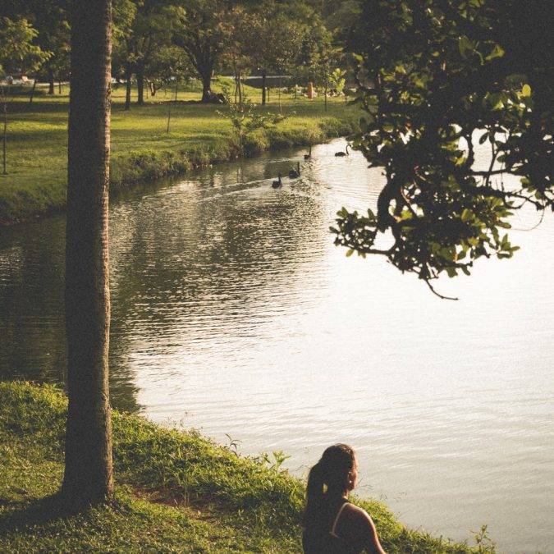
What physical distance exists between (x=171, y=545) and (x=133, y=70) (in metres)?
53.0

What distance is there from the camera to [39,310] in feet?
69.5

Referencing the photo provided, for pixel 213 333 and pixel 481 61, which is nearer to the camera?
pixel 481 61

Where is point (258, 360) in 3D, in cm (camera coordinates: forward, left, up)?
(1769, 38, -169)

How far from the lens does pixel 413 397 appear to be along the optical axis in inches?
620

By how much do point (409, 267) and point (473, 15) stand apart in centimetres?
219

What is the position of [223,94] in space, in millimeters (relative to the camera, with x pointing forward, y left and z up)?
(66312, 4038, 13792)

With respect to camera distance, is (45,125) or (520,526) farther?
(45,125)

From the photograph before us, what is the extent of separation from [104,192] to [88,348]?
1658 mm

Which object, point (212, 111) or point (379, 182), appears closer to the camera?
point (379, 182)

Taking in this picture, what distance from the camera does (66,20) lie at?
45.9m

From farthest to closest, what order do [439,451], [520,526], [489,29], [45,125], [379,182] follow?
[45,125] → [379,182] → [439,451] → [520,526] → [489,29]

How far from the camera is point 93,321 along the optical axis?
30.4 ft

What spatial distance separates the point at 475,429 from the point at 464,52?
855cm

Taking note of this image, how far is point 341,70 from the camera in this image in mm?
10969

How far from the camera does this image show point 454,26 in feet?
24.6

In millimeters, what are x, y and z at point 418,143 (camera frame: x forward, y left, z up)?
(7246, -1174, 1107)

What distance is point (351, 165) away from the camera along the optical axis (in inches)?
1772

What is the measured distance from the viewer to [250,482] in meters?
10.7

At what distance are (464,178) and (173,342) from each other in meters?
12.4

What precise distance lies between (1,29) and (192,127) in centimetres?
1648

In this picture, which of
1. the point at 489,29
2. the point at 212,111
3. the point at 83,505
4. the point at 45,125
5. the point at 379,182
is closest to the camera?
the point at 489,29

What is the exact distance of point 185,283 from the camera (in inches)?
945
